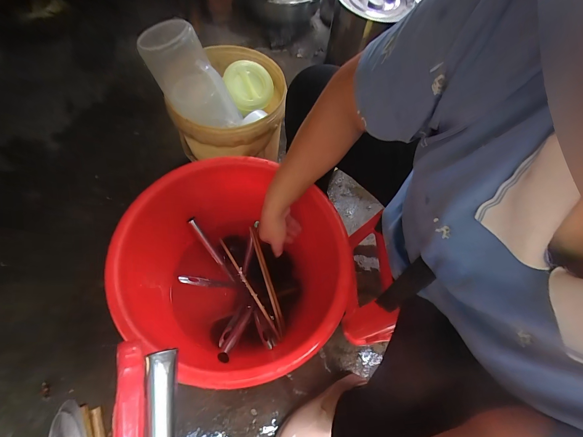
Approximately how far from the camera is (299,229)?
602 millimetres

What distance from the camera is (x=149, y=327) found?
448 mm

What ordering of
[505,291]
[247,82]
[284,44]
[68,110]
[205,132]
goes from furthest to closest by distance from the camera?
1. [284,44]
2. [68,110]
3. [247,82]
4. [205,132]
5. [505,291]

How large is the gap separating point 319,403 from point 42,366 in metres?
0.663

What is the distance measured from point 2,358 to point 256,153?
2.586 ft

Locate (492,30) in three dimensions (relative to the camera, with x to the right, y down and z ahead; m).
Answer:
(0.130, -0.122, 0.176)

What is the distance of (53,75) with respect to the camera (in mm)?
1042

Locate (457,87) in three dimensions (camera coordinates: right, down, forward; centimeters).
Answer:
(12.5, -9.9, 20.5)

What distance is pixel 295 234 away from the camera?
60.8cm

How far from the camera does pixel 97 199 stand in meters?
0.839

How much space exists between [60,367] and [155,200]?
0.529 metres

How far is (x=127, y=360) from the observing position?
0.215m

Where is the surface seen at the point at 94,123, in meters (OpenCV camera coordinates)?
(-0.737, -0.355, 1.017)

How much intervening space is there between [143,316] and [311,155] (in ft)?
1.262

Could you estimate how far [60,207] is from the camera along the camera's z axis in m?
0.815

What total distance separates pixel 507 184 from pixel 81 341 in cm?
89.4

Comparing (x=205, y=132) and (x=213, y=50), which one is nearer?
(x=205, y=132)

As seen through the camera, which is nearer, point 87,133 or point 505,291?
point 505,291

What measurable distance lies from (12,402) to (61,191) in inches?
21.57

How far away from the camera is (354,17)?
0.940 metres

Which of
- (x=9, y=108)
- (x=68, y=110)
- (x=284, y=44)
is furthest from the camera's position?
(x=284, y=44)

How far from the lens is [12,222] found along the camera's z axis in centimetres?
79.3

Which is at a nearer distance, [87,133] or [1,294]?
[1,294]
